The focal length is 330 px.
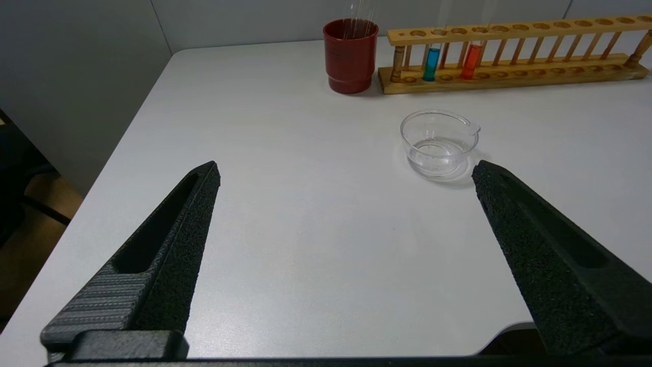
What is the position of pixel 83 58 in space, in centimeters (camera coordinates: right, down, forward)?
(-51.2, -26.3, 69.7)

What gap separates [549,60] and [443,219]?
37.8 centimetres

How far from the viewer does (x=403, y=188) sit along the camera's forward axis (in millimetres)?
374

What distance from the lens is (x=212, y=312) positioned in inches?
11.28

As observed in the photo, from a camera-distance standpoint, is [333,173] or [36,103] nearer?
[333,173]

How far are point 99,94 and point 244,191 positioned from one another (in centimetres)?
60.8

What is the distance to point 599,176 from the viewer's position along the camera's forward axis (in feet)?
1.205

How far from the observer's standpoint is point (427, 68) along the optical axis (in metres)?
0.498

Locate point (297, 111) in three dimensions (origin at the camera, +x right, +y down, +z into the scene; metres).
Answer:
(-0.037, -0.104, 0.490)

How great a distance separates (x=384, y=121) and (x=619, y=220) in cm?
27.8

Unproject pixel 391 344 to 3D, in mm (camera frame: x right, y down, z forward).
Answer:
(55, 130, 259)

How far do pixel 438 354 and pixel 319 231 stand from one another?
5.99 inches

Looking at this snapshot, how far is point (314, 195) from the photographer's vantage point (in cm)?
37.5

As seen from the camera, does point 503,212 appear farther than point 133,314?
Yes

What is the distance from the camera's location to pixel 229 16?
25.05 inches

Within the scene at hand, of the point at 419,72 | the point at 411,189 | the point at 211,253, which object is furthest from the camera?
the point at 419,72

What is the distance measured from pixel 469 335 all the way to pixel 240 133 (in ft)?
1.189

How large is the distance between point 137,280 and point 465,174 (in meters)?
0.374

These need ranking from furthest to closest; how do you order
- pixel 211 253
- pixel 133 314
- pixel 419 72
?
pixel 419 72
pixel 211 253
pixel 133 314

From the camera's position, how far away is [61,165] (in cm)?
92.9

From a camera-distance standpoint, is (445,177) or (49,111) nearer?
(445,177)

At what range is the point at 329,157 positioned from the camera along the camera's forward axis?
41.7cm

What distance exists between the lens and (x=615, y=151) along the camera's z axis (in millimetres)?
394
